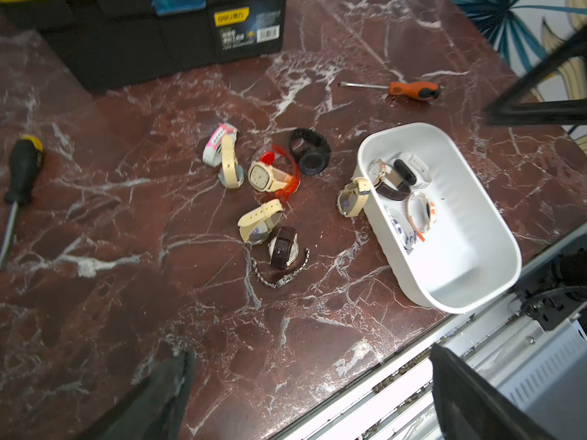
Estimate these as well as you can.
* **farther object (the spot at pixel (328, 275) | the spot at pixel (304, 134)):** The spot at pixel (304, 134)
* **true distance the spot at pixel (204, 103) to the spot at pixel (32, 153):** 8.8 inches
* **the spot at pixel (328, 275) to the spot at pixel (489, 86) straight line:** 21.6 inches
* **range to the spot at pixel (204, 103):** 16.4 inches
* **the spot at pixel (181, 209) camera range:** 13.8 inches
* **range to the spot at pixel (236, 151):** 15.4 inches
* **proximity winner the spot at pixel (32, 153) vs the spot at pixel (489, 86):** The spot at pixel (32, 153)
